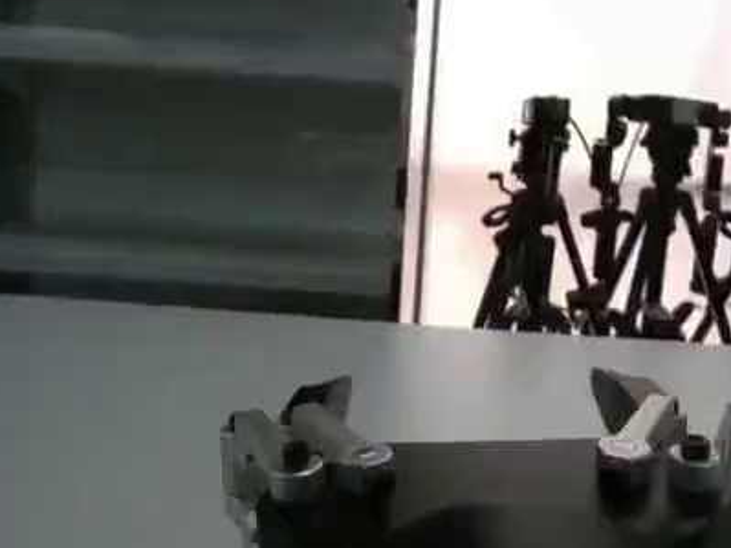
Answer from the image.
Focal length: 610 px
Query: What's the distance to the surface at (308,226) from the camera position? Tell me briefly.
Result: The depth is 1.433 meters.
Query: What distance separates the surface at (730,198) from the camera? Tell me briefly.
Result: Estimated at 1.382 meters.
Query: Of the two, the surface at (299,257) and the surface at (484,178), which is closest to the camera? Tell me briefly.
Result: Going with the surface at (299,257).
